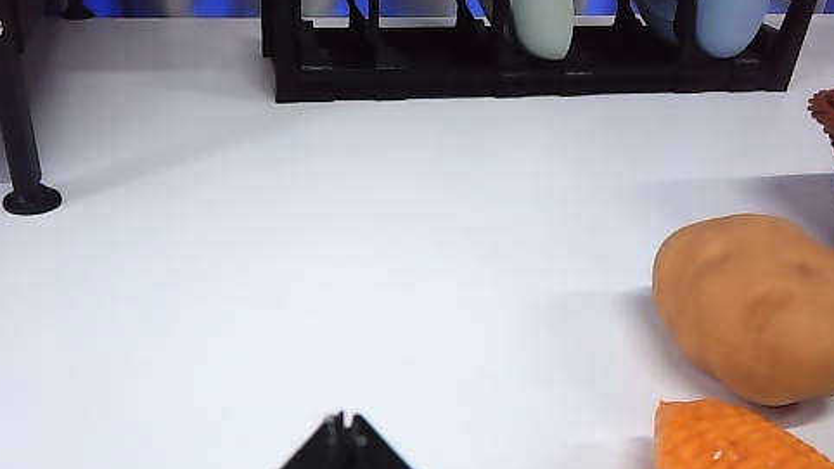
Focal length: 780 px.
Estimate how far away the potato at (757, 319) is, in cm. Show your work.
Real size: about 6.1 cm
Opposite edges: (715, 378), (816, 238)
Size in the image = sqrt((816 - 715)^2 + (378 - 238)^2) = 173 px
Distance from the camera = focal length * real size / size in the image = 780 * 6.1 / 173 = 27.5 cm
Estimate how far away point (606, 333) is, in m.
0.337
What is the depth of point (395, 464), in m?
0.110
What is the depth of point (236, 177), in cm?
44.8
